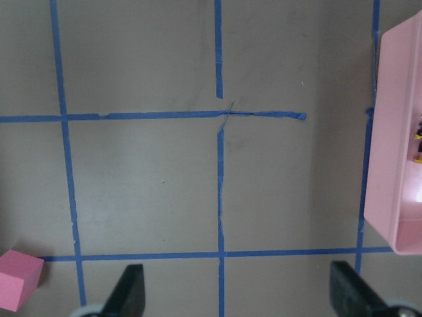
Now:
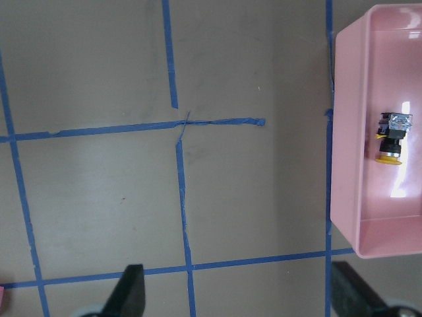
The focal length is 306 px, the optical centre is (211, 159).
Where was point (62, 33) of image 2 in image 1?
[118, 20]
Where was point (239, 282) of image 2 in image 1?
[269, 273]
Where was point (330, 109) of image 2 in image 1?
[371, 107]
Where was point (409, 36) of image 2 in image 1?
out of view
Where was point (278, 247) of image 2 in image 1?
[310, 241]
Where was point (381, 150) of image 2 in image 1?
[419, 150]
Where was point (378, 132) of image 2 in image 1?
[418, 133]
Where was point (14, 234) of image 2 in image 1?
[58, 210]
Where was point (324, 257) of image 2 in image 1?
[354, 254]
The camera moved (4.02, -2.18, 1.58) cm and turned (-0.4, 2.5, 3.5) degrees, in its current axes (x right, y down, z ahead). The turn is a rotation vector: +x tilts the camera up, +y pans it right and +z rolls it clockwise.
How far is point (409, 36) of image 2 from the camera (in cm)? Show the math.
Same point in image 1: out of view, so can't triangulate
Depth ~ 45.3 cm
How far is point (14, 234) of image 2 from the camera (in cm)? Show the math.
Same point in image 1: (58, 210)
Lens distortion: small
Corrected for the turn = (58, 210) rotated by (0.4, -2.5, -3.5) degrees = (45, 219)
Disparity in x = 45 - 14 = 31 px
Pixels from centre = 45 - 211 = -166 px
Depth = (focal length * move right - pixels from centre * move ahead) / disparity = (306 * 4.02 - (-166) * 1.58) / 31 = (1230.12 - (-262.28)) / 31 = 1492.4 / 31 = 48.1 cm
